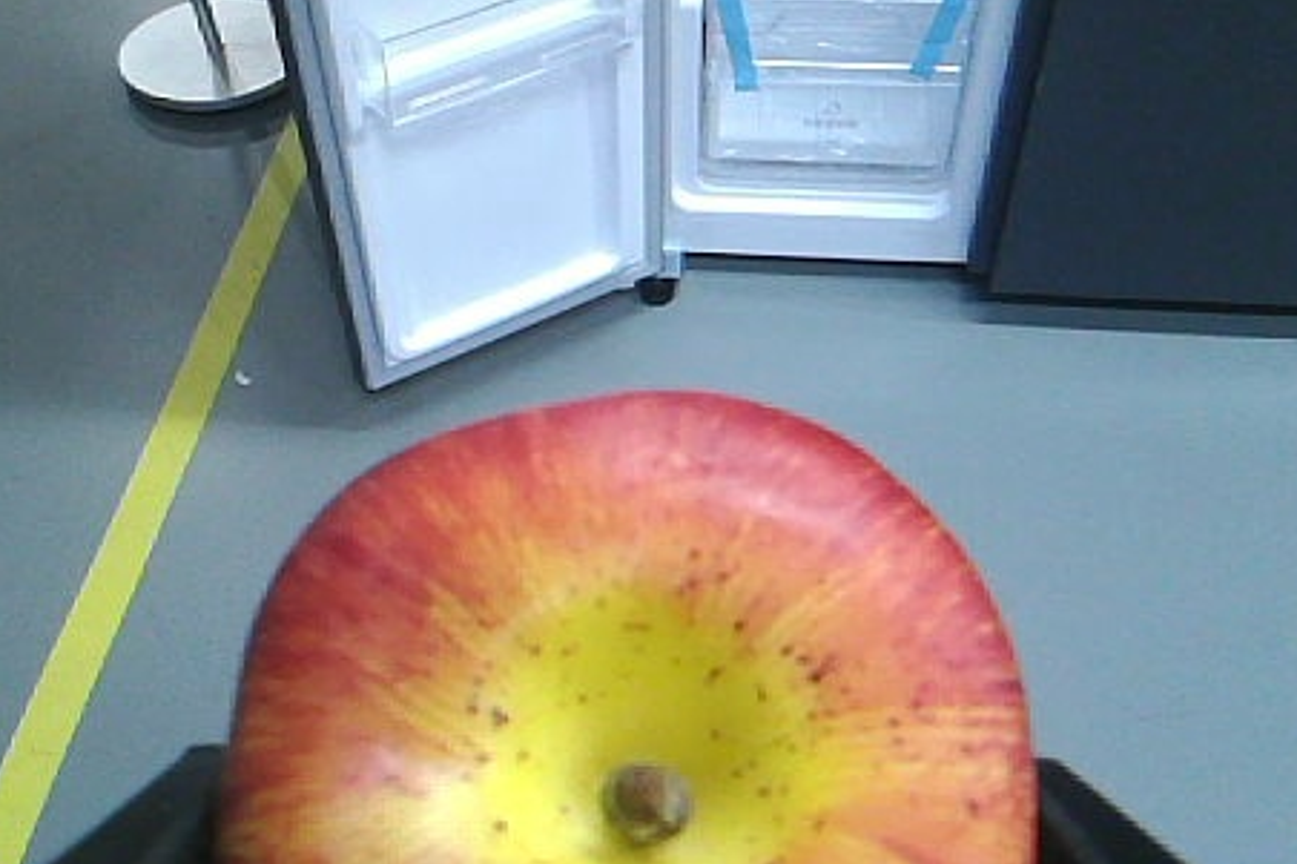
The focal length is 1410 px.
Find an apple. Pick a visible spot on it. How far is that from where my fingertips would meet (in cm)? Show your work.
Where the fingertips would meet: at (630, 855), depth ≈ 12.0 cm
Apple: at (629, 796), depth ≈ 10.5 cm
Forward = object depth - fingertip depth = 10.5 - 12.0 = -1.5 cm
Right of the fingertips ≈ 0.0 cm
Down from the fingertips ≈ -0.8 cm
Total distance = sqrt(forward^2 + right^2 + down^2) = sqrt((-1.5)^2 + 0.0^2 + (-0.8)^2) = 1.7 cm
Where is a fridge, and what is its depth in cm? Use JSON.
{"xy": [581, 73], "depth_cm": 140.6}
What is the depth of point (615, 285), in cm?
164.1
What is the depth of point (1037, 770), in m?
0.112
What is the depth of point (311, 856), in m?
0.094
